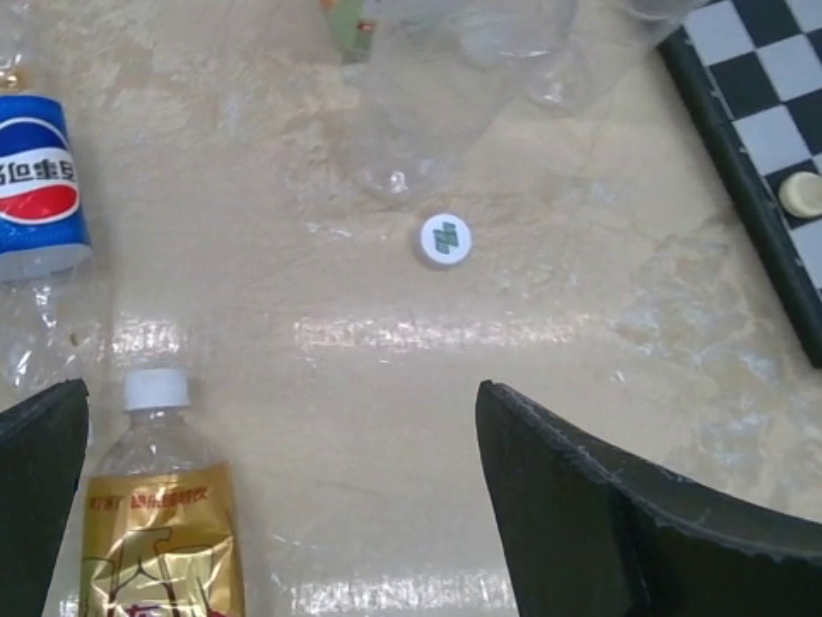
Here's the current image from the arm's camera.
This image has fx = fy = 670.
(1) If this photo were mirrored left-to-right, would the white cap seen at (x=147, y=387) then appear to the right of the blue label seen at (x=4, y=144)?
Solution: no
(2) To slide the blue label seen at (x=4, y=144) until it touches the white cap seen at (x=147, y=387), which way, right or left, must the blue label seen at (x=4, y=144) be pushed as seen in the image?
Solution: right
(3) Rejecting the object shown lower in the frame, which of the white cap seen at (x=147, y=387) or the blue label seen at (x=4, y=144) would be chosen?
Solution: the blue label
